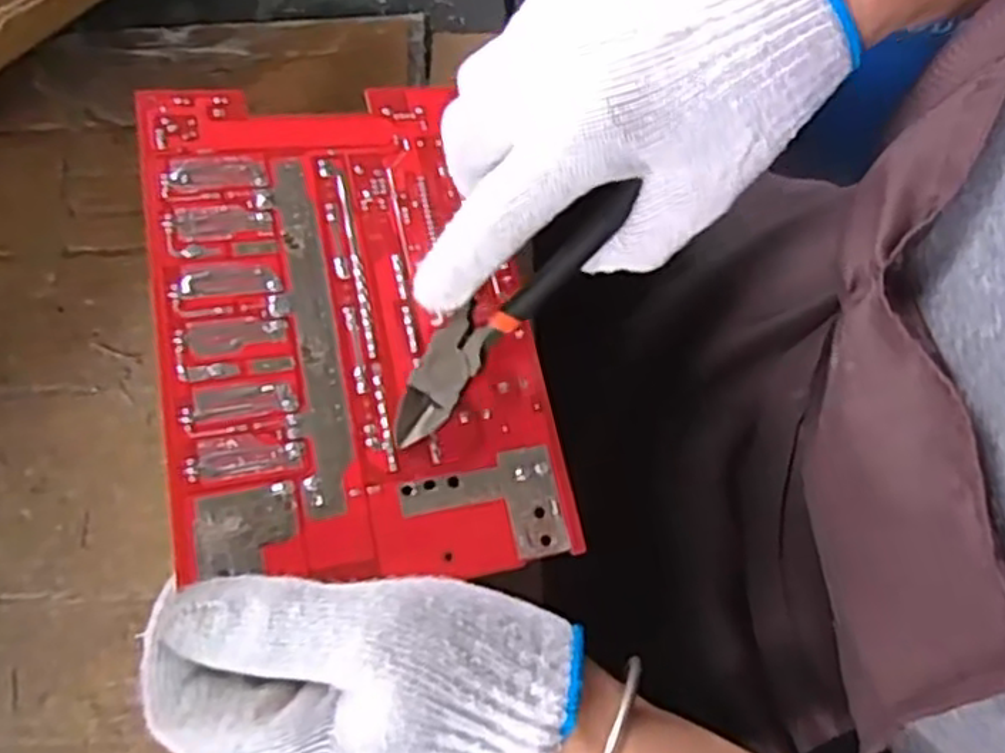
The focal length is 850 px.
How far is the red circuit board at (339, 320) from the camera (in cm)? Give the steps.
Endpoints: (374, 89), (370, 580)
True span ≈ 17.7 cm
Apparent span = √((374 − 370)² + (580 − 89)²) = 491 px
Depth = focal length × true span ÷ apparent span = 850 × 17.7 ÷ 491 = 30.6 cm
